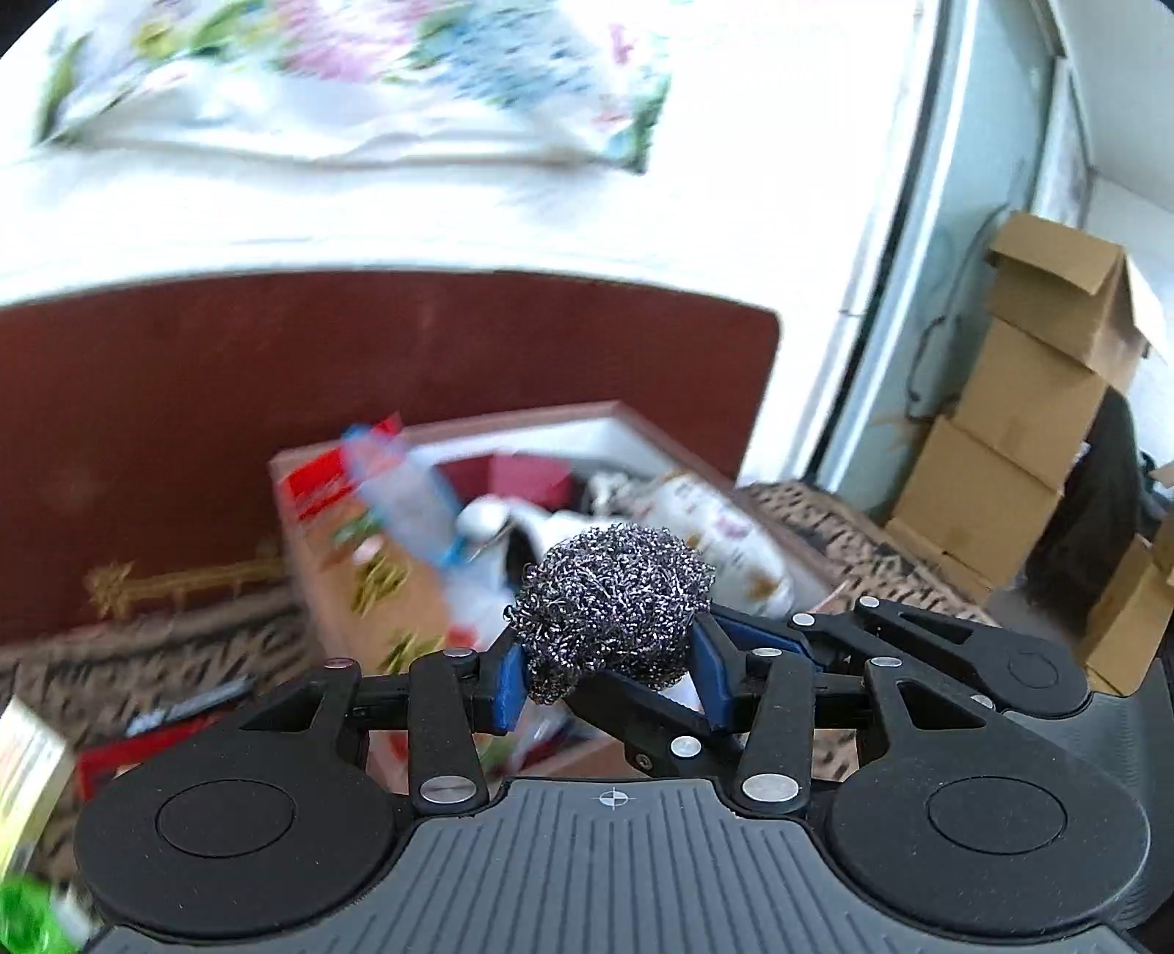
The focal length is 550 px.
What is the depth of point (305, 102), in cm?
23.3
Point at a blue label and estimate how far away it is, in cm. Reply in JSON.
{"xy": [408, 492], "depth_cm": 31.0}
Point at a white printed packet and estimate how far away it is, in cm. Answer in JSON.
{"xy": [723, 535], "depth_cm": 32.9}
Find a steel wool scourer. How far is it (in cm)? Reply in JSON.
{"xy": [613, 599], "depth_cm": 13.5}
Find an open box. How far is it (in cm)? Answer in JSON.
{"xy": [624, 425], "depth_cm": 48.0}
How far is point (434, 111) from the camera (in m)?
0.280
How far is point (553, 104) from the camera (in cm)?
30.5
